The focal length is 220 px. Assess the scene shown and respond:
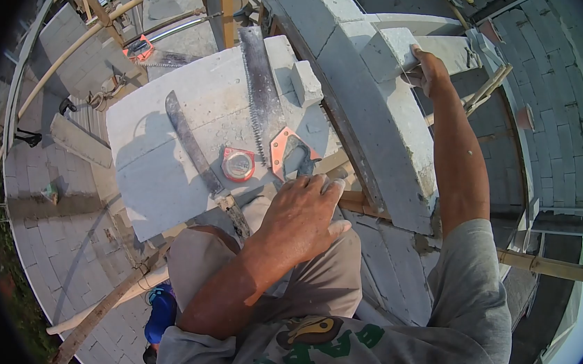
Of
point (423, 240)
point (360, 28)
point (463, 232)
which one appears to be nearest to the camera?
point (463, 232)

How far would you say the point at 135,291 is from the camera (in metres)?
0.630

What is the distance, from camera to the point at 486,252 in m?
0.160

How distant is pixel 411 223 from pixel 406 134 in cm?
25.7

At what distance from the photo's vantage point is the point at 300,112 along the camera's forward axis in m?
0.534

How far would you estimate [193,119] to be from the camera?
47.4cm

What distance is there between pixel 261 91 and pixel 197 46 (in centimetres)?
41.9

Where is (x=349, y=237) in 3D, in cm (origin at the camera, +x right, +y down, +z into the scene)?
(15.3, 14.8, 54.6)

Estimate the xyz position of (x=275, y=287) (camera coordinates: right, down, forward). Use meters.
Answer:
(-0.060, 0.369, 0.684)

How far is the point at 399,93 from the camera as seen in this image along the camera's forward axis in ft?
1.392

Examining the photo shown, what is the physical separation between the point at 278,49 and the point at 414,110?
0.399 m

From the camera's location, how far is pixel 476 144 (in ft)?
0.736

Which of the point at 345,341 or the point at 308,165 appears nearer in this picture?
the point at 345,341

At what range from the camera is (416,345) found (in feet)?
0.472

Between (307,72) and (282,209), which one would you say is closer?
(282,209)

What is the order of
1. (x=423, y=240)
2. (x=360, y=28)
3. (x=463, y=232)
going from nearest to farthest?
(x=463, y=232), (x=360, y=28), (x=423, y=240)

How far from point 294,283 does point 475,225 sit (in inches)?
17.09

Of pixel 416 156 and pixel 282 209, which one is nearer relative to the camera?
pixel 282 209

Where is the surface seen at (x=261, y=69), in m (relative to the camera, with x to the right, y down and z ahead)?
(-0.083, -0.293, 0.505)

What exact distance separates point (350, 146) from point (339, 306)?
438 mm

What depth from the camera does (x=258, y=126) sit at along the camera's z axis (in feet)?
1.645

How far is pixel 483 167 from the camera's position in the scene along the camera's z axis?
211 millimetres

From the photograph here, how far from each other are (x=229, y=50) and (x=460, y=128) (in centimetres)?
56.6
